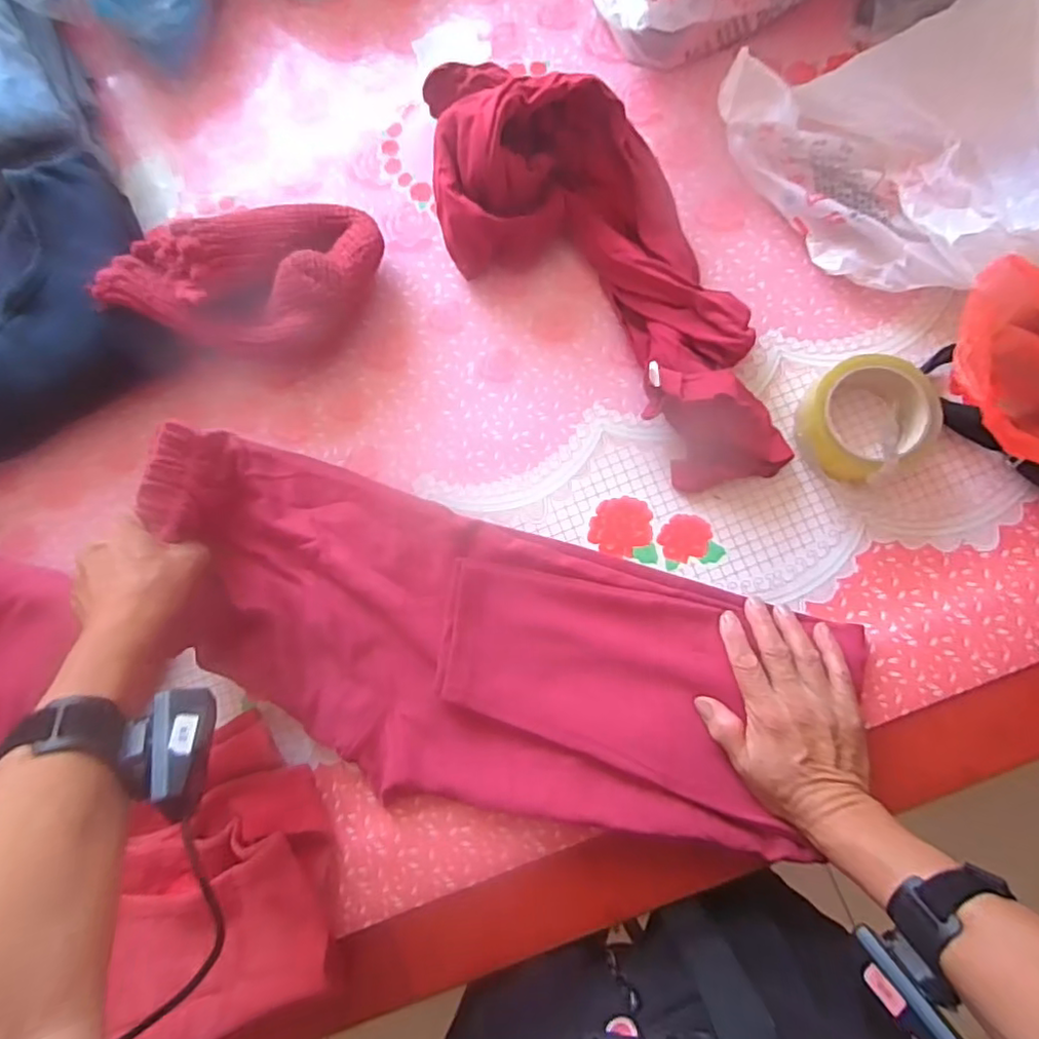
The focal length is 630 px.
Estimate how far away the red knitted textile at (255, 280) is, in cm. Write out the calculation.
Endpoints: (94, 278), (375, 277)
True size: about 25.5 cm
Apparent size = sqrt((375 - 94)^2 + (278 - 277)^2) = 281 px
Depth = focal length * true size / apparent size = 630 * 25.5 / 281 = 57.2 cm
